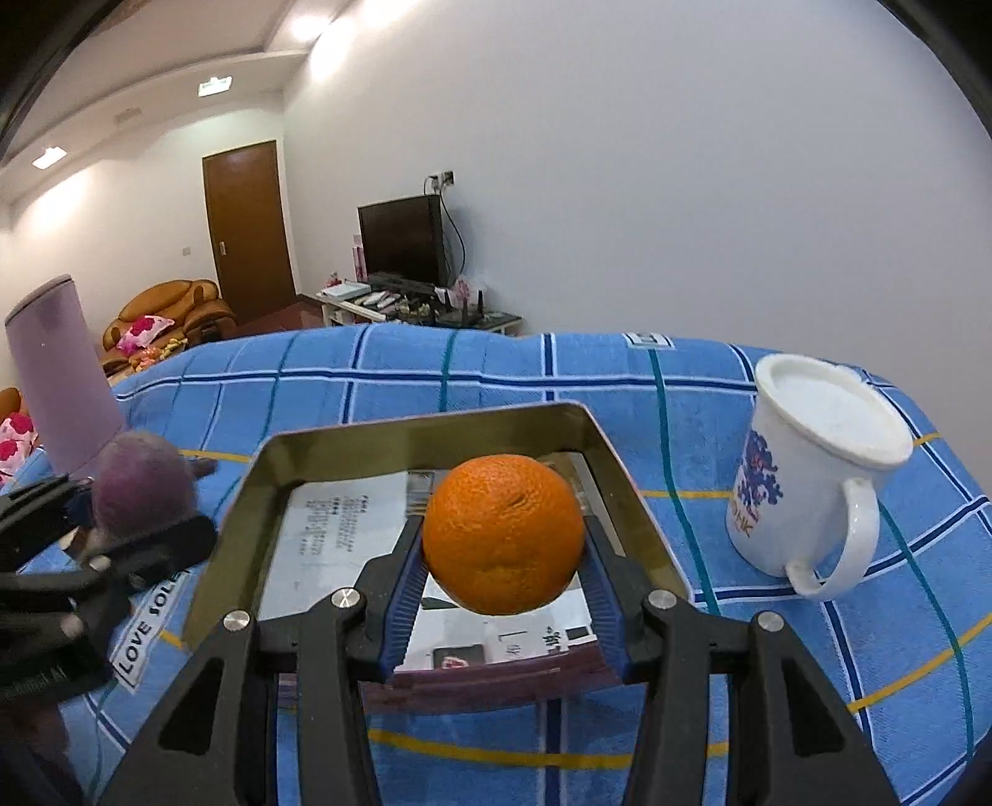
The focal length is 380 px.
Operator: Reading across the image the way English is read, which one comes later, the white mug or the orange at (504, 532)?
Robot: the white mug
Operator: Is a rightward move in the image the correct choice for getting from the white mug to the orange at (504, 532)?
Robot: no
